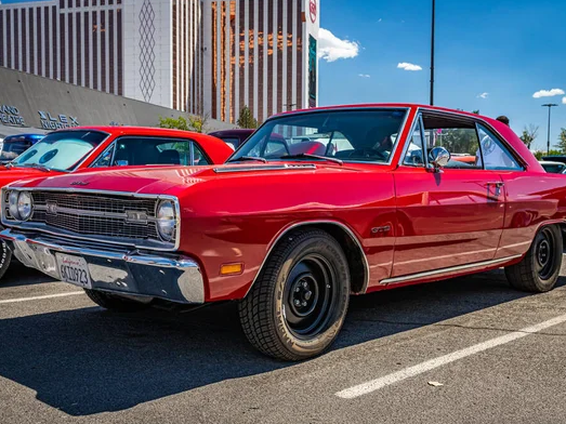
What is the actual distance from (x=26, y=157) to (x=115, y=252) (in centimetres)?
398

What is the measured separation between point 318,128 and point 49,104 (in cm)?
2850

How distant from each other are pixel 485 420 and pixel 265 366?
1.27m

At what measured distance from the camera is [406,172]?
14.4ft

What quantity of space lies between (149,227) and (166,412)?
93 cm

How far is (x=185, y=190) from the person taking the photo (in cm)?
322

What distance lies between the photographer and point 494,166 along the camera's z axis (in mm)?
5449

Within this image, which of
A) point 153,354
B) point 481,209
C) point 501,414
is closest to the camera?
point 501,414

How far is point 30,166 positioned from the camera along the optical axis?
21.6ft

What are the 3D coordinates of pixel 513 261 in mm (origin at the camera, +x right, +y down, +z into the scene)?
(1995, 426, 5549)

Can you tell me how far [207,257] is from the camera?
10.6 ft

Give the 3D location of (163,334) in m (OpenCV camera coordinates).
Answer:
(-0.80, 0.82, 4.33)

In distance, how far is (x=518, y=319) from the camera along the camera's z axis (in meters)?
4.89

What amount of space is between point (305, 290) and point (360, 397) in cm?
83

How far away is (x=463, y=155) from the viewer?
529 cm

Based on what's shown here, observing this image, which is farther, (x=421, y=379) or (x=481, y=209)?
(x=481, y=209)

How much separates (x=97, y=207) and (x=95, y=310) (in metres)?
1.72

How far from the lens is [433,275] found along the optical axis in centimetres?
458

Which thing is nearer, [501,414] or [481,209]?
[501,414]

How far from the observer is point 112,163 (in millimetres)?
6511

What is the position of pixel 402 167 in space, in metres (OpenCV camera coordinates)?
(0.82, -0.31, 4.42)

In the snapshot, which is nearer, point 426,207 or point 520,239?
point 426,207

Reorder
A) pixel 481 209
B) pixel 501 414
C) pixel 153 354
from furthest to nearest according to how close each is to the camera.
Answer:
pixel 481 209
pixel 153 354
pixel 501 414
